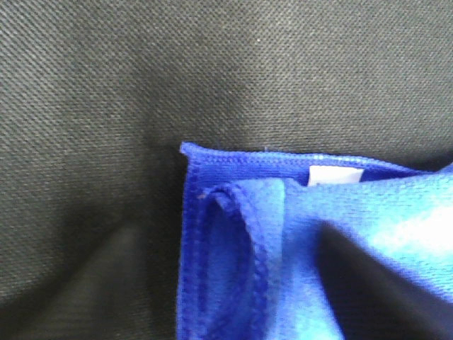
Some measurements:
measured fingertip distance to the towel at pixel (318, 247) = 32 mm.
